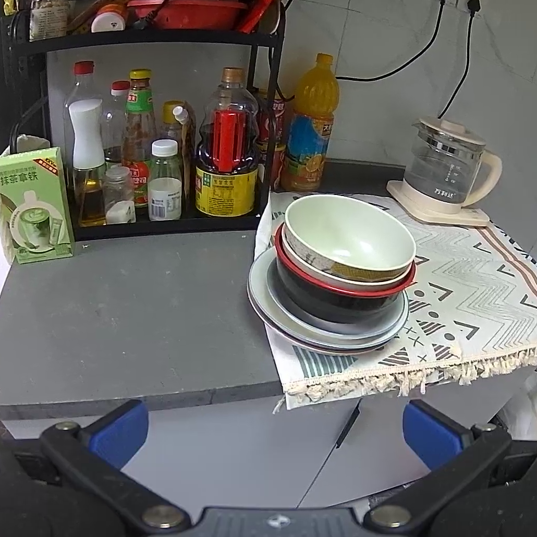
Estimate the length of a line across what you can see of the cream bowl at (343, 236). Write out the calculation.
Real size ≈ 14.8 cm
Opposite edges: (284, 218), (413, 258)
Apparent size = √((413 − 284)² + (258 − 218)²) = 135 px
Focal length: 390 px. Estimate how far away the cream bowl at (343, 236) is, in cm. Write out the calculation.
Depth = focal length × real size ÷ apparent size = 390 × 14.8 ÷ 135 = 42.8 cm
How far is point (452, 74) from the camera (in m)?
0.693
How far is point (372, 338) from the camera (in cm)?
41.5
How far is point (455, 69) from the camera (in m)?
0.682
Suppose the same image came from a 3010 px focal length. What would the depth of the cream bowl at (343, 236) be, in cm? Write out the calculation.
Depth = focal length × real size ÷ apparent size = 3010 × 14.8 ÷ 135 = 330.0 cm
